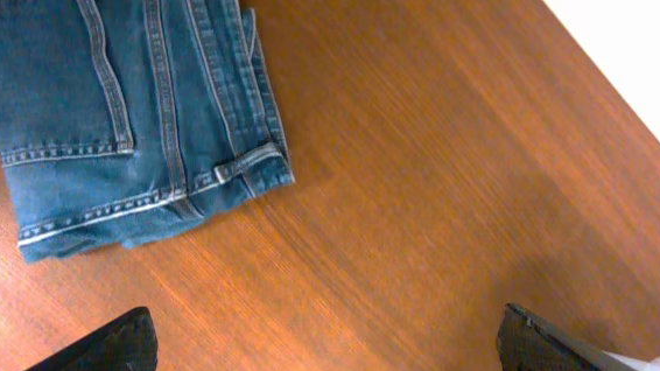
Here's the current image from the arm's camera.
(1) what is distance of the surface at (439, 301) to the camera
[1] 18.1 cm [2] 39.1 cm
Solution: [2] 39.1 cm
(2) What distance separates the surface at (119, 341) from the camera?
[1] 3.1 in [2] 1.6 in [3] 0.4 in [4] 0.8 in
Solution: [1] 3.1 in
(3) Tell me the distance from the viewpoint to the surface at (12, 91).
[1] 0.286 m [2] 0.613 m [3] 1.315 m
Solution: [1] 0.286 m
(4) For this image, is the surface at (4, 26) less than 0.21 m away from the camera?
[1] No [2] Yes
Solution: [1] No
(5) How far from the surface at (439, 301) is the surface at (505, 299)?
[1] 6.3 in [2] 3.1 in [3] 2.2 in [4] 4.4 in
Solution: [2] 3.1 in
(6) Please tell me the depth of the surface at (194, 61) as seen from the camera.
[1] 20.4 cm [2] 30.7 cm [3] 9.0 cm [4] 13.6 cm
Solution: [2] 30.7 cm
